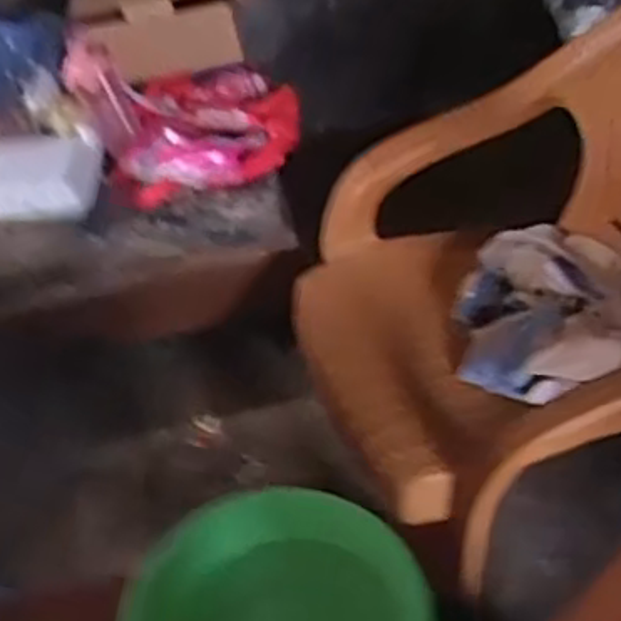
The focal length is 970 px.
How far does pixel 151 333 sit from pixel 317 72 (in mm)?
713

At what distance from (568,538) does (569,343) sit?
0.391 m

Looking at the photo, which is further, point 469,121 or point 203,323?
point 203,323

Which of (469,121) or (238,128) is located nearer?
(469,121)

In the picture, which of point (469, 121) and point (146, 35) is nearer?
point (469, 121)

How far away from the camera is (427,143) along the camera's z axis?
152.9 cm

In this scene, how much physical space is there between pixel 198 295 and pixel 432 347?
0.444 metres

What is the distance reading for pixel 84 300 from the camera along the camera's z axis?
1648mm

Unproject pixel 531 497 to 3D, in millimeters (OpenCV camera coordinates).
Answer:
(367, 311, 1563)

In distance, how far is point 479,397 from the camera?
1402 millimetres

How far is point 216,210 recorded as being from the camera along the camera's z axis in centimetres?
162.1

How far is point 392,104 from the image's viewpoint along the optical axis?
7.323ft

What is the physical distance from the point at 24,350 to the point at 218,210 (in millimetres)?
419

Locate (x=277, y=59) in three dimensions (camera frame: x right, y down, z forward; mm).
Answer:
(-60, -495, 2072)

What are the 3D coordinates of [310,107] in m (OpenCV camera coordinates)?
(0.007, -0.425, 2.185)

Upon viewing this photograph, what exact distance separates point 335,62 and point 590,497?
1.071 m

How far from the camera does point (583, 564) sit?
5.008 ft

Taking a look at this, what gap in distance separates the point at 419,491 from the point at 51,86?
889 mm

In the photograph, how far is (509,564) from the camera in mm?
1523

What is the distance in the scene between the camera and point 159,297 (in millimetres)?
1681

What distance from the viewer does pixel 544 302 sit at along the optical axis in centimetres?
145.3
